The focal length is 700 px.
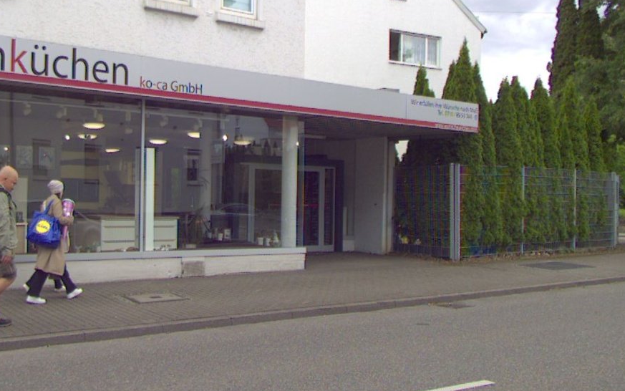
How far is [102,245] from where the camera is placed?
12.5 m

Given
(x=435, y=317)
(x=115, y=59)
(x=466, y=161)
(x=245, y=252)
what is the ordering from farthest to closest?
(x=466, y=161) → (x=245, y=252) → (x=115, y=59) → (x=435, y=317)

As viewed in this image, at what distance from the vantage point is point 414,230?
57.7 feet

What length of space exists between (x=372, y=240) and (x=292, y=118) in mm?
5567

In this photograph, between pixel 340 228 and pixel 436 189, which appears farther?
pixel 340 228

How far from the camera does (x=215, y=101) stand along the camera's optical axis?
40.3 ft

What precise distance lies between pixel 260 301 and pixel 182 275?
7.41 feet

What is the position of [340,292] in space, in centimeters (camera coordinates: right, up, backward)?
(38, -140, -1085)

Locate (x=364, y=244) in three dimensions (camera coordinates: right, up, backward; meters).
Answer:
(1.25, -1.20, -18.54)

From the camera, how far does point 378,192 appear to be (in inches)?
716

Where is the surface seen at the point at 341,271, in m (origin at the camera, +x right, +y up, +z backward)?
(0.48, -1.31, -13.08)

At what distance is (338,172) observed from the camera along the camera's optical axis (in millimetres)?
18598

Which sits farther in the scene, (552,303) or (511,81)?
(511,81)

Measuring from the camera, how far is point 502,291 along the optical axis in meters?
12.5

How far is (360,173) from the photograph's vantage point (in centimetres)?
1868

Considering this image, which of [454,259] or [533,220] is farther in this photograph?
[533,220]

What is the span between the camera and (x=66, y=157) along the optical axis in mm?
19390

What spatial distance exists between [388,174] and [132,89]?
8.95 meters

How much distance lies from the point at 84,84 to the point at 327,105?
4902 millimetres

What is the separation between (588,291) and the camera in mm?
12530

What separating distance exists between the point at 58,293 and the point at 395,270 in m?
6.63

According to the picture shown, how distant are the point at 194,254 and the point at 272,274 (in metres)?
1.38

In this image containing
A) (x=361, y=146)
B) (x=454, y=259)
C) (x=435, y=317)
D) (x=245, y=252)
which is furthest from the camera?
(x=361, y=146)
